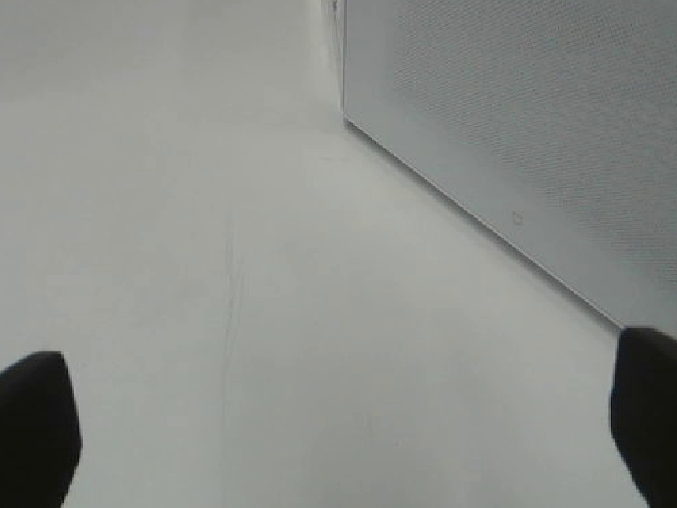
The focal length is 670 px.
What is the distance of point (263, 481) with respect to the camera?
36.4cm

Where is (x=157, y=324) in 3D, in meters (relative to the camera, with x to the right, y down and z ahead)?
(-0.114, 0.044, 0.427)

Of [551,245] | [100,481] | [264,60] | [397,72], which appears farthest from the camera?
[264,60]

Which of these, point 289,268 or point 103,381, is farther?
point 289,268

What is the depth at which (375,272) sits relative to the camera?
452 millimetres

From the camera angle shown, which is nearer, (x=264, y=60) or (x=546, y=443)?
(x=546, y=443)

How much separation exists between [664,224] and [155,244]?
1.055ft

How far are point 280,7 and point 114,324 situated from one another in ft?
1.28

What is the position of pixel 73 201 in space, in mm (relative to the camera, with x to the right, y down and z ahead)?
(-195, -39, 496)

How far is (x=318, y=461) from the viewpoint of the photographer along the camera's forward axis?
0.37m

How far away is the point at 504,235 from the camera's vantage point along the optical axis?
0.47 m

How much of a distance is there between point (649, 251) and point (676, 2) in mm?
136

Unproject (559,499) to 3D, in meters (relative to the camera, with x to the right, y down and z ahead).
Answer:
(0.116, 0.128, 0.357)

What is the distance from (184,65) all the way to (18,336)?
0.29 metres

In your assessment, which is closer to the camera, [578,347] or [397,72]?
[578,347]

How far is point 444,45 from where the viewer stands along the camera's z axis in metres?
0.42

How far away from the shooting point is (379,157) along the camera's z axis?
1.727 feet

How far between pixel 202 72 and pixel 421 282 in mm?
297

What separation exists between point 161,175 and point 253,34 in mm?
203

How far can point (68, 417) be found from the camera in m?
0.12

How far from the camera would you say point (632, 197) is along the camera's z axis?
35.9 cm

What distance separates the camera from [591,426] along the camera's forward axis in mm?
383

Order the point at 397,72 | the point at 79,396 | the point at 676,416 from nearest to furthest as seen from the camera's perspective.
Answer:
the point at 676,416 → the point at 79,396 → the point at 397,72
